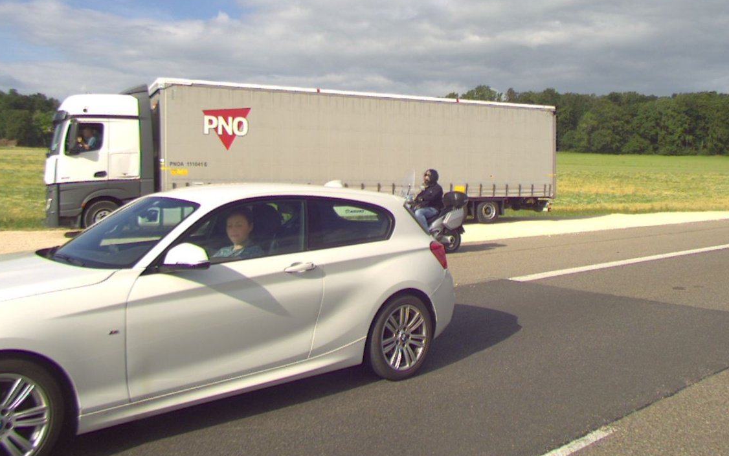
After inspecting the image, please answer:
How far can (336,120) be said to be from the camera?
1915 cm

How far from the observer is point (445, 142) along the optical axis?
20.8 m

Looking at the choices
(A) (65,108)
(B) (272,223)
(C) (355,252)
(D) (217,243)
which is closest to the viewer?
(D) (217,243)

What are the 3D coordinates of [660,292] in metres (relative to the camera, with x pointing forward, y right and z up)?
(8.54, 3.90, -0.81)

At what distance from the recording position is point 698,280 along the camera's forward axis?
31.1ft

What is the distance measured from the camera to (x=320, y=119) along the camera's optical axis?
1894 centimetres

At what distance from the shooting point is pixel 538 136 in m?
22.4

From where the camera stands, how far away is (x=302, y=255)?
4279mm

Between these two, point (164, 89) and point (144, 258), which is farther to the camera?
point (164, 89)

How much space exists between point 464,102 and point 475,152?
1.66m

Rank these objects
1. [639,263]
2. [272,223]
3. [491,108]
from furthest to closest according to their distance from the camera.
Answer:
[491,108] > [639,263] > [272,223]

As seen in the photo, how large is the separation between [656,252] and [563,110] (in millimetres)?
10308

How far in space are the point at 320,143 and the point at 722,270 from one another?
37.6ft

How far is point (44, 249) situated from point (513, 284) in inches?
255

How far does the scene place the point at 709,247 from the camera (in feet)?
46.9

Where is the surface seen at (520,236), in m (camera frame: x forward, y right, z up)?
(17.00, 4.09, -0.18)

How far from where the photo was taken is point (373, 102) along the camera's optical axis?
1966 centimetres

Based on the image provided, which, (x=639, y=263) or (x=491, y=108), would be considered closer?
(x=639, y=263)

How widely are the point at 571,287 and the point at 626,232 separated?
10.0 metres

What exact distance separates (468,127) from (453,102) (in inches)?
39.8

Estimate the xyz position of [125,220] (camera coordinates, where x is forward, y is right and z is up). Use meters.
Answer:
(4.85, -1.80, 0.06)

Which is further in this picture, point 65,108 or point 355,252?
point 65,108

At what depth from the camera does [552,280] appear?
9619 mm
